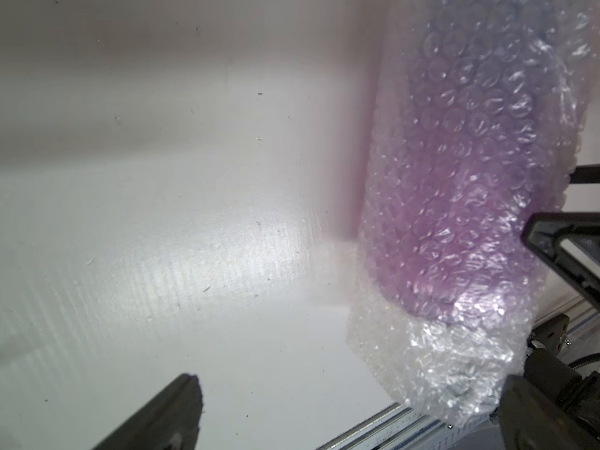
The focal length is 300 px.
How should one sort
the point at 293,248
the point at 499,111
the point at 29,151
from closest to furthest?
1. the point at 499,111
2. the point at 29,151
3. the point at 293,248

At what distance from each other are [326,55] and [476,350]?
0.186 metres

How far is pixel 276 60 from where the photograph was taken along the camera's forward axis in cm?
16.7

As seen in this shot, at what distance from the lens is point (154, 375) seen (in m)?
0.206

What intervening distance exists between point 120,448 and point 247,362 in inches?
6.33

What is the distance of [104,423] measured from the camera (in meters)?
0.206

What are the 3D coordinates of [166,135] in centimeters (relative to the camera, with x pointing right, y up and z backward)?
(-6.4, 4.2, -16.4)

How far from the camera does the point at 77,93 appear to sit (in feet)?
0.485

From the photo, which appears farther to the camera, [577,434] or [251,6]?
[251,6]

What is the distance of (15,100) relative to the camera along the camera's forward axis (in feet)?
0.470

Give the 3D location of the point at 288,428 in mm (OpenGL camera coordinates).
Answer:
(-7, -162, -268)

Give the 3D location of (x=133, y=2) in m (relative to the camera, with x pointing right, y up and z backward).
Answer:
(-0.070, 0.090, -0.143)

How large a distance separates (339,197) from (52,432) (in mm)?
206

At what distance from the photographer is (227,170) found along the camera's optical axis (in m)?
0.178

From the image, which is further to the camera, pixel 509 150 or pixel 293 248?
pixel 293 248

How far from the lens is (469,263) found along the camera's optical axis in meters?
0.155

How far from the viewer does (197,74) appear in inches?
6.25

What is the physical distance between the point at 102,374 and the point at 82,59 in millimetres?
154

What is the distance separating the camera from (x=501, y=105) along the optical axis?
0.128 m

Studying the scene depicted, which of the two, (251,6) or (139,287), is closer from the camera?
(251,6)

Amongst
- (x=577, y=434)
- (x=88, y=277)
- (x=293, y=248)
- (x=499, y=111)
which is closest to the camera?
(x=577, y=434)

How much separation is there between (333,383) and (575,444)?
23.0 cm

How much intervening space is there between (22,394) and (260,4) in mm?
223
